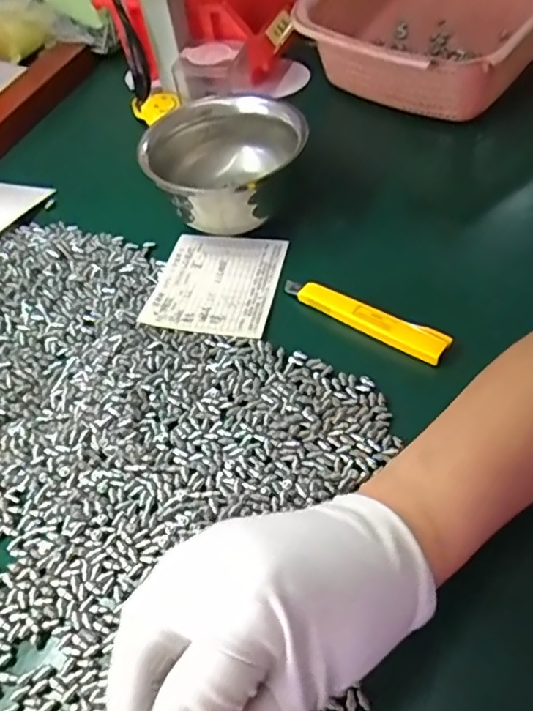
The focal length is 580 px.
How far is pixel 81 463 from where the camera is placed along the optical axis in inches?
13.81

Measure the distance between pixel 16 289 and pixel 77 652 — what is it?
27.6 centimetres

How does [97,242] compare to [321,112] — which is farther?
[321,112]

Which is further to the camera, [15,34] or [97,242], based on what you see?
[15,34]

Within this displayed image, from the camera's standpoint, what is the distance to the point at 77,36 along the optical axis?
711 mm

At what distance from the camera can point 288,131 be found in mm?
479

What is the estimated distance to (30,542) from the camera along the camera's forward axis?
0.325 metres

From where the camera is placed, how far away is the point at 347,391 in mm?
366

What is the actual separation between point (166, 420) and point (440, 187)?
1.156 ft

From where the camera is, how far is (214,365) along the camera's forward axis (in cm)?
39.2

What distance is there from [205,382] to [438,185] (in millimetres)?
317

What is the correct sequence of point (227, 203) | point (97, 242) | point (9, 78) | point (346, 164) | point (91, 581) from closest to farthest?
point (91, 581)
point (227, 203)
point (97, 242)
point (346, 164)
point (9, 78)

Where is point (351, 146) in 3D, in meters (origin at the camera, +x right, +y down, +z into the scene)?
(0.080, -0.190, 0.560)

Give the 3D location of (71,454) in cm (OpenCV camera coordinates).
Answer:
(-11.9, 6.2, 35.6)

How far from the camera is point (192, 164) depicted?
0.480 m

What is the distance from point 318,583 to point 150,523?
169 mm

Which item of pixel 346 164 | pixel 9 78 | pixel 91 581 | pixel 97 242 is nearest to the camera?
pixel 91 581

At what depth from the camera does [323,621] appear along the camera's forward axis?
0.578ft

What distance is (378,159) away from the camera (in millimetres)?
557

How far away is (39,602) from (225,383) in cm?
16.8

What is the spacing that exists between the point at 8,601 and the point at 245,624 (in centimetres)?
19.7

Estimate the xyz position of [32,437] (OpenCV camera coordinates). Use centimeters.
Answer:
(-14.7, 5.3, 36.9)
